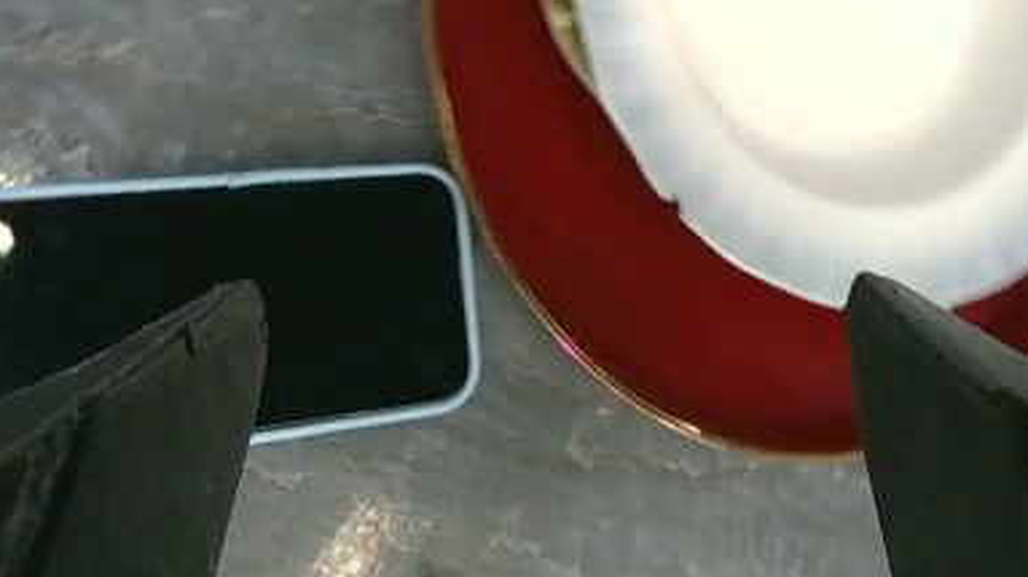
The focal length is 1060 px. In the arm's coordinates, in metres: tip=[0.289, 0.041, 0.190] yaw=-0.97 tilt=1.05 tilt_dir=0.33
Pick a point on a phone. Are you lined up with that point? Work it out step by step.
Phone: at (17, 280)
Spot straight below the gripper: (318, 299)
Offset right in the image ≈ -0.077 m
Offset up in the image ≈ 0.006 m
Image right, in the arm's axes = (cos(yaw), sin(yaw)) = (cos(-0.97), sin(-0.97)) = (0.565, -0.825)
Image up, in the arm's axes = (-sin(yaw), cos(yaw)) = (0.825, 0.565)
Move = offset right × image right + offset up × image up = -0.077 × (0.565, -0.825) + 0.006 × (0.825, 0.565) = (-0.039, 0.067) m
Goal = tip + move = (0.289, 0.041) + (-0.039, 0.067) = (0.250, 0.108) m
Length of the move = √((-0.039)² + 0.067²) = 0.078 m
Lined up (within 0.02 m)? 0.078 ≥ 0.02, so no
